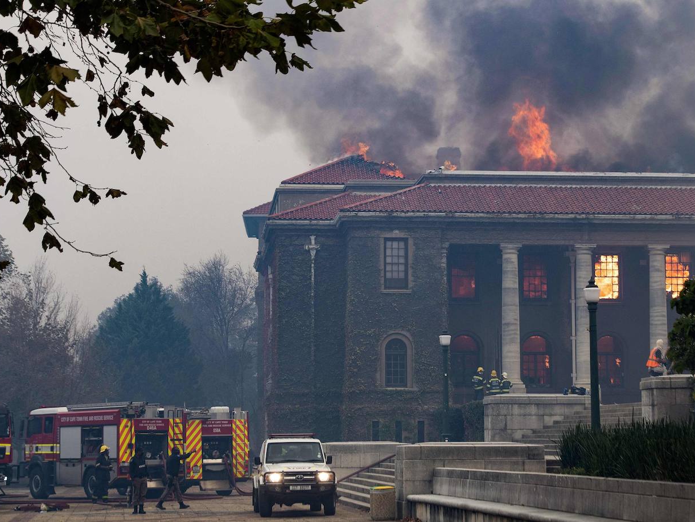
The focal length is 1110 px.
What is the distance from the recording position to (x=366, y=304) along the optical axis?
182 ft

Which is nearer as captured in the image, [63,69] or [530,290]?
[63,69]

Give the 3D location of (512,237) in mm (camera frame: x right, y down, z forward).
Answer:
(8245, -1155, 55718)

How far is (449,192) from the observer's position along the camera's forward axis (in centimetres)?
5765

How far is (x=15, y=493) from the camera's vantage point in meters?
43.3

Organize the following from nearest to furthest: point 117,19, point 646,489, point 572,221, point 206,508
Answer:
point 117,19 → point 646,489 → point 206,508 → point 572,221

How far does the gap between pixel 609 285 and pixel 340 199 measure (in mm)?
15203

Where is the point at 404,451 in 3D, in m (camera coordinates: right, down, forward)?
(1.27, 4.20, 24.60)

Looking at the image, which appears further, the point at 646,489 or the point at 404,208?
the point at 404,208

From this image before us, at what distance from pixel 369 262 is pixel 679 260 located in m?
16.9

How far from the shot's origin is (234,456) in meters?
38.5

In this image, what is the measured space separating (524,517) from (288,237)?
138ft

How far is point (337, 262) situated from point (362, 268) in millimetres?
2631

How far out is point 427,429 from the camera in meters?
54.3

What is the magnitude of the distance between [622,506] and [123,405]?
2613 cm

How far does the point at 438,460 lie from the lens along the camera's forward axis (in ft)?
79.6

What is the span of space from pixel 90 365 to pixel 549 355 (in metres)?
30.7

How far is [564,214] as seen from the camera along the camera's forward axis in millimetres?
55104

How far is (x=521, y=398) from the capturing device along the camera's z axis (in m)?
38.5

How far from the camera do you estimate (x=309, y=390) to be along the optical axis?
57173 mm

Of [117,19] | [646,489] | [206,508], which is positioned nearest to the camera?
[117,19]

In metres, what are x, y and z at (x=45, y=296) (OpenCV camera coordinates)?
(-18.60, 2.19, 68.65)

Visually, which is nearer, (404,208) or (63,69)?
(63,69)
